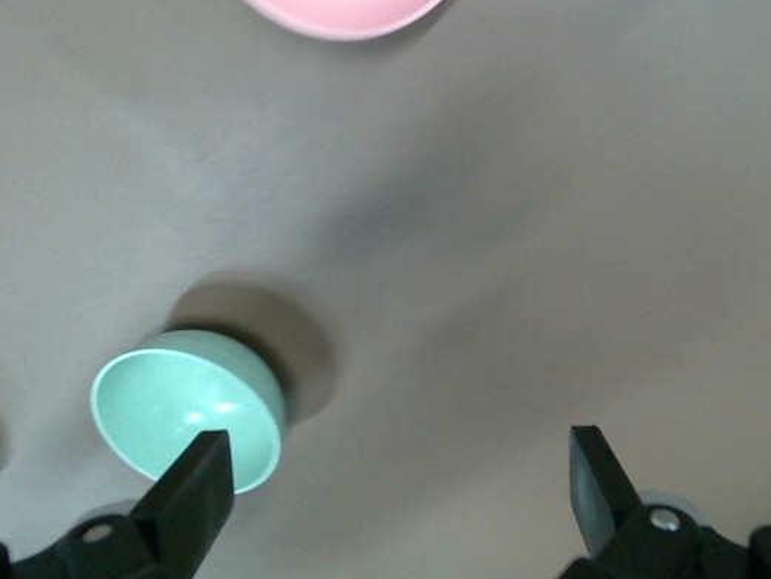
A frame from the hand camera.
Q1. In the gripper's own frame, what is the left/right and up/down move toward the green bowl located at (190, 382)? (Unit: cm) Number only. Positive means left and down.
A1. +17.3, +8.6

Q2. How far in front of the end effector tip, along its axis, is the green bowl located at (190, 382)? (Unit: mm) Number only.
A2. 252

